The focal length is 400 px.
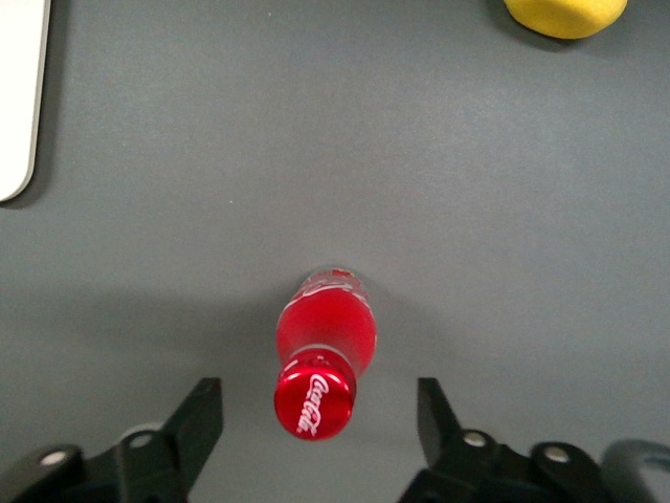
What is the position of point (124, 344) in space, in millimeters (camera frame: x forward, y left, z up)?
(315, 169, -72)

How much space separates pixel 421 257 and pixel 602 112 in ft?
0.575

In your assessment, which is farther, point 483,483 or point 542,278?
point 542,278

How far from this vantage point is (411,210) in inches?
12.12

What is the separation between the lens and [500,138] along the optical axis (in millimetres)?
304

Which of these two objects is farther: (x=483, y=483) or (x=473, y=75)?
(x=473, y=75)

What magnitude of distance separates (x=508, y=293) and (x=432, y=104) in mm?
156

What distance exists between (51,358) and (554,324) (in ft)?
1.303

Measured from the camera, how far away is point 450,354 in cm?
31.6

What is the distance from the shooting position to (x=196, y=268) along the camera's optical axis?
0.311 metres

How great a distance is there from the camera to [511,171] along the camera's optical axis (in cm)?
30.6

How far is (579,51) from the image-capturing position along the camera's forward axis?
300 millimetres

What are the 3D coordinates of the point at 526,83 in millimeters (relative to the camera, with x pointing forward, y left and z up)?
(301, -140, 127)

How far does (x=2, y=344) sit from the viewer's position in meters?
0.315

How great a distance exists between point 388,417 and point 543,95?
27.5 cm

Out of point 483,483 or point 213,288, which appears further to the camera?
point 213,288

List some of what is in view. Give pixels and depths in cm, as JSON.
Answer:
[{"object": "upright coke bottle", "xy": [321, 363], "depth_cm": 15.3}]

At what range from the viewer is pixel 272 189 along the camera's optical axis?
1.005 ft
